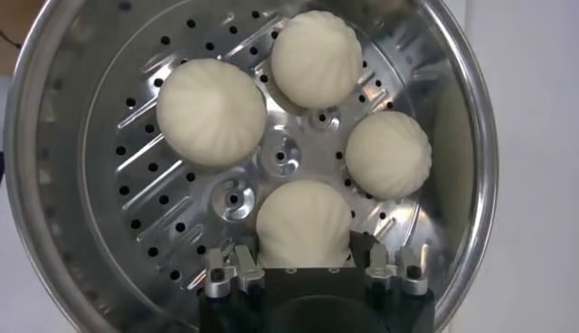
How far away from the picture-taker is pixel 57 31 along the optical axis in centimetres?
15.0

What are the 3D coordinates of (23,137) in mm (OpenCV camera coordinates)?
(-127, -16, 140)

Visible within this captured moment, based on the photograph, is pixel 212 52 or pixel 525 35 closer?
pixel 212 52

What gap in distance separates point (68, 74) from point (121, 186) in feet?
0.257

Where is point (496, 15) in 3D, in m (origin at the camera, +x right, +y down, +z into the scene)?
(0.325, -0.248, 0.468)

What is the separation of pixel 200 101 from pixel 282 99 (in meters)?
0.080

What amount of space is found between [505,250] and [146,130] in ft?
1.559

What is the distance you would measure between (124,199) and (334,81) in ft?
0.568

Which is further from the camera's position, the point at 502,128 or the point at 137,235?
the point at 502,128

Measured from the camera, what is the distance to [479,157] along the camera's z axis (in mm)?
221

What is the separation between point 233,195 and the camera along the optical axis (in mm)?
234

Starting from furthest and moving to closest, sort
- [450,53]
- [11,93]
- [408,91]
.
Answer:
1. [408,91]
2. [450,53]
3. [11,93]

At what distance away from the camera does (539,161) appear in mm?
421

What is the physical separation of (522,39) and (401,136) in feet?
1.146

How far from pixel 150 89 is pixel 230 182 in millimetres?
91

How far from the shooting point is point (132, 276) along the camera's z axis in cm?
19.9

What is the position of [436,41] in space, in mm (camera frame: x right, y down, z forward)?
(114, -103, 232)

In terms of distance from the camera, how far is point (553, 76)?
40.0cm

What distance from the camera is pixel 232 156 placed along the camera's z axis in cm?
20.8

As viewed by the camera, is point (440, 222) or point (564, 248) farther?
point (564, 248)

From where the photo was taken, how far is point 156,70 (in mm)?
222

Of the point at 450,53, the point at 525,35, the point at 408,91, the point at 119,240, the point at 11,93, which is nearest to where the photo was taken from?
the point at 11,93

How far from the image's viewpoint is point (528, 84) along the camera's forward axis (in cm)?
41.0
